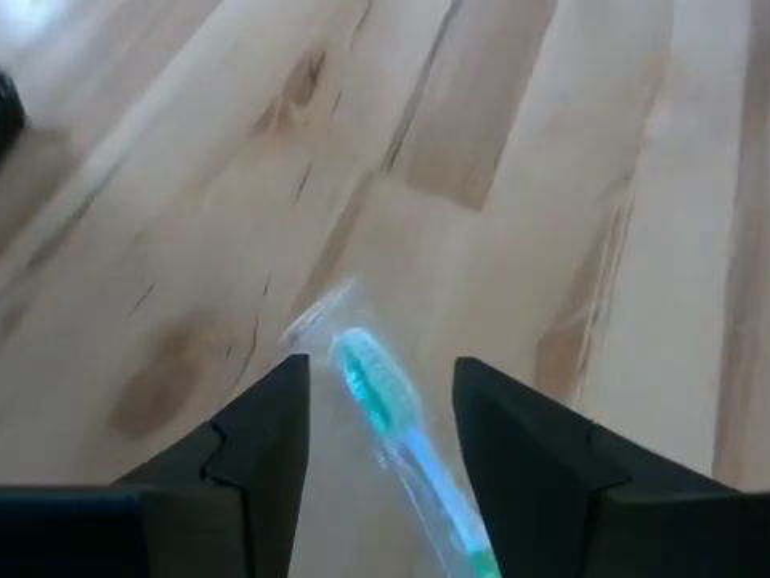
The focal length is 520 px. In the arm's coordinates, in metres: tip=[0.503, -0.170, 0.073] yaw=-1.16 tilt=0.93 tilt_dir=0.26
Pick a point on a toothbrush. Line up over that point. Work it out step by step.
Toothbrush: pixel (395, 421)
Going straight down, the gripper lands at: (339, 442)
Error right in the picture ≈ 0.014 m
Error up in the picture ≈ 0.004 m
Picture right, in the arm's axes = (cos(yaw), sin(yaw)) = (cos(-1.16), sin(-1.16)) = (0.399, -0.917)
Picture up, in the arm's axes = (-sin(yaw), cos(yaw)) = (0.917, 0.399)
Move = error right * picture right + error up * picture up = 0.014 * (0.399, -0.917) + 0.004 * (0.917, 0.399) = (0.009, -0.011) m
Target = tip + move = (0.503, -0.170) + (0.009, -0.011) = (0.512, -0.181) m
Distance to move = sqrt(0.009^2 + (-0.011)^2) = 0.014 m
Lined up already (within 0.02 m)? 0.014 < 0.02, so yes
